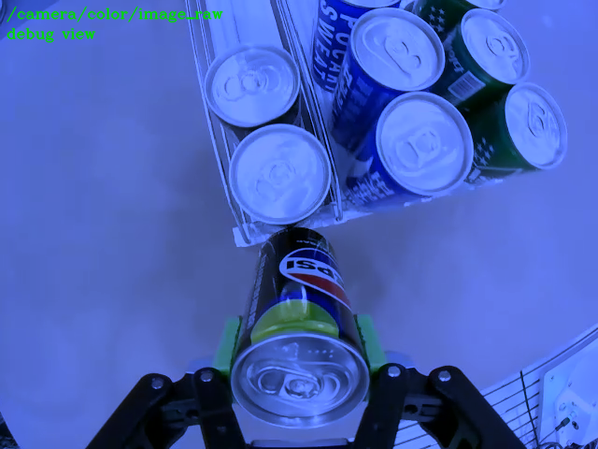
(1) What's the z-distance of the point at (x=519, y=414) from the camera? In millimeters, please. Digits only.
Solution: 440
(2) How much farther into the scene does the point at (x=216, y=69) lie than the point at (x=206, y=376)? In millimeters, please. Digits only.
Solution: 70
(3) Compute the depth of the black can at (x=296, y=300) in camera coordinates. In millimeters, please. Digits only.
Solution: 121
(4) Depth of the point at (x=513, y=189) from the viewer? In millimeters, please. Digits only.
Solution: 300
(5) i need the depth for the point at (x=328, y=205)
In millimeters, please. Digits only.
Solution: 283
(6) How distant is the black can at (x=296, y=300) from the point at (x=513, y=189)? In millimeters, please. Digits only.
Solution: 293
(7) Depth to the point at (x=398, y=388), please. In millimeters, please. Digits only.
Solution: 95
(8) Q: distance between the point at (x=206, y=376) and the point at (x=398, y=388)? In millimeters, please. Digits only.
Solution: 63
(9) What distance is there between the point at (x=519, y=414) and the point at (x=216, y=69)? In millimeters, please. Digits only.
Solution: 663
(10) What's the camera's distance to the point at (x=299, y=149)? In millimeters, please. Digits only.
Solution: 168
